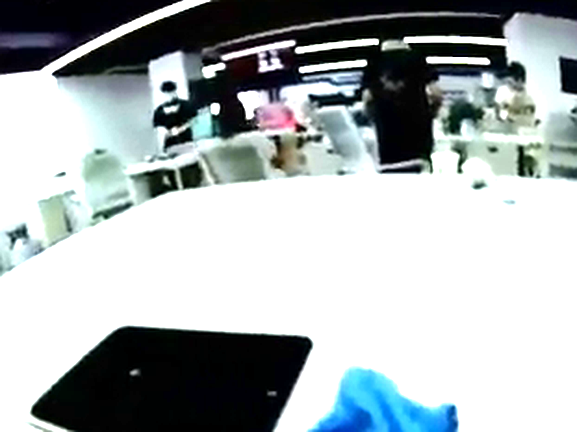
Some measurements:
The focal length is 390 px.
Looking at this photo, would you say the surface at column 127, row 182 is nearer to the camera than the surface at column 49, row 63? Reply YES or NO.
YES
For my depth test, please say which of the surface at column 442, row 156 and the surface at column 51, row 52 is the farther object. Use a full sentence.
When the surface at column 442, row 156 and the surface at column 51, row 52 are compared by camera distance, the farther is the surface at column 51, row 52.
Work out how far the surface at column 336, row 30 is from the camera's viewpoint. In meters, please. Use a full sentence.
The distance between the camera and the surface at column 336, row 30 comes out to 5.32 m.
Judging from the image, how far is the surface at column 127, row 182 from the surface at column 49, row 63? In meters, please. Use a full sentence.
The 3D distance between the surface at column 127, row 182 and the surface at column 49, row 63 comes to 3.03 m.
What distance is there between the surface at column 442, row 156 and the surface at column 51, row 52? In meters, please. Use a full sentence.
The surface at column 51, row 52 lies at a distance from the surface at column 442, row 156 of about 5.70 m.
